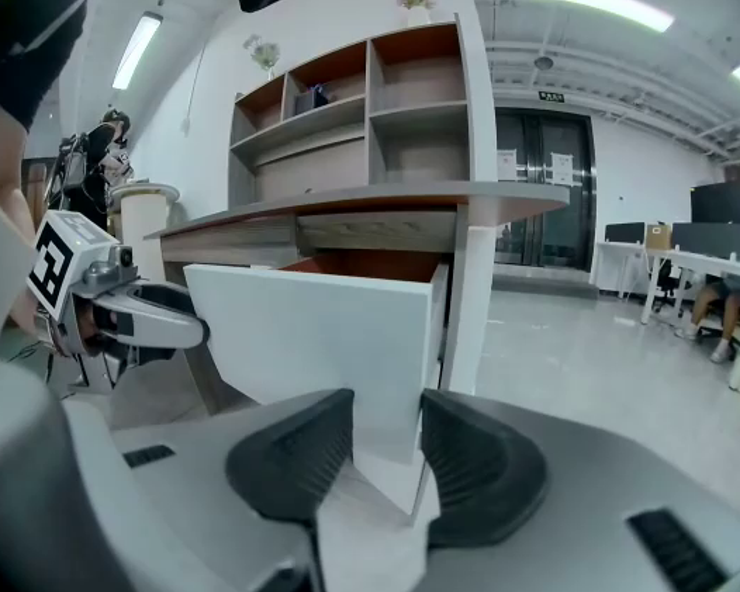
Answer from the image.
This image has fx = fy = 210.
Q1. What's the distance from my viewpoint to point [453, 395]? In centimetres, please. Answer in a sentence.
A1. In camera coordinates, point [453, 395] has a depth of 9.5 centimetres.

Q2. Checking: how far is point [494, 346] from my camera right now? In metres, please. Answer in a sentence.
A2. The z-distance from the camera to point [494, 346] is 1.564 metres.

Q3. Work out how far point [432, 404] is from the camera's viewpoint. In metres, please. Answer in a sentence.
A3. The z-distance from the camera to point [432, 404] is 0.095 metres.

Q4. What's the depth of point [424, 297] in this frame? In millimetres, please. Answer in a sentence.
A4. The distance between the lens and point [424, 297] is 93 millimetres.

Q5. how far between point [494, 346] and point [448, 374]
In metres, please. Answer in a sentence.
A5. Between point [494, 346] and point [448, 374], the distance is 1.653 metres.

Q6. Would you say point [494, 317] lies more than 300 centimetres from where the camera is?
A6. No.

